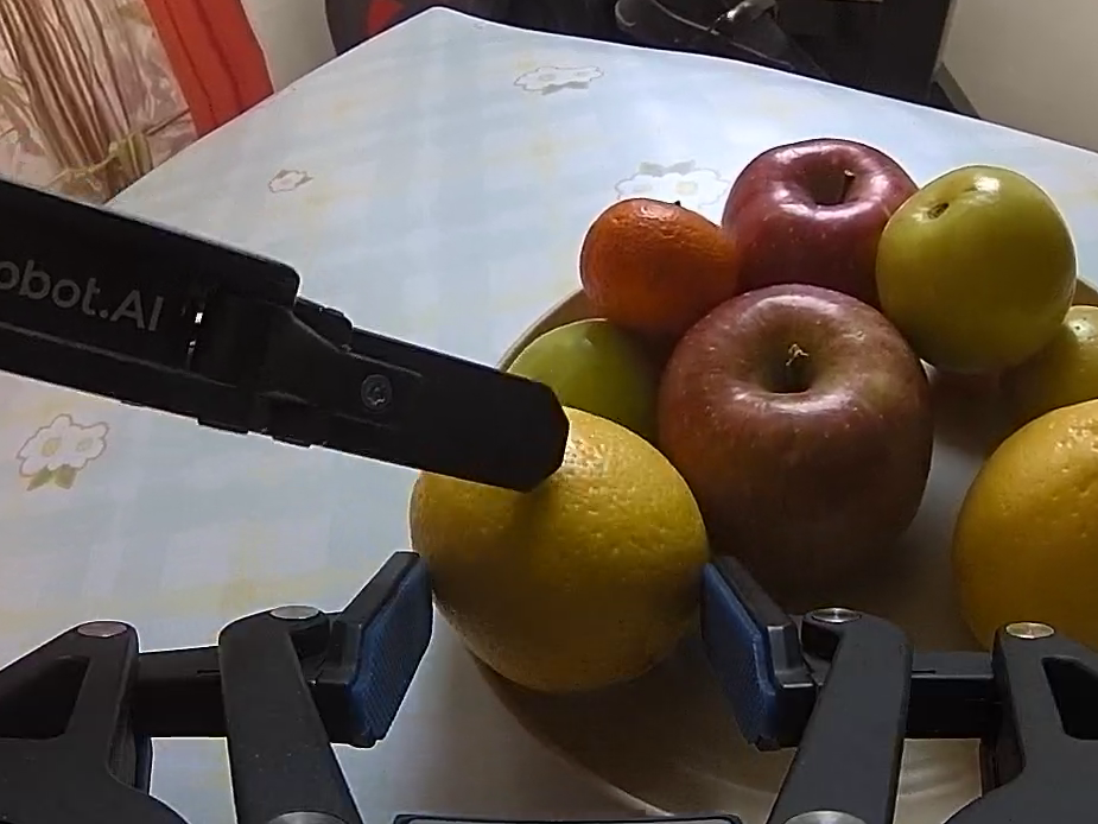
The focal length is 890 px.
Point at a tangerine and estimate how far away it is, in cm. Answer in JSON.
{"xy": [657, 262], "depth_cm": 20.4}
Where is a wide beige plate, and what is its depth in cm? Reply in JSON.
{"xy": [664, 740], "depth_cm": 16.7}
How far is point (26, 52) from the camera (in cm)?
63.9
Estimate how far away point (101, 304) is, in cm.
8.1
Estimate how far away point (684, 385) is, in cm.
18.7
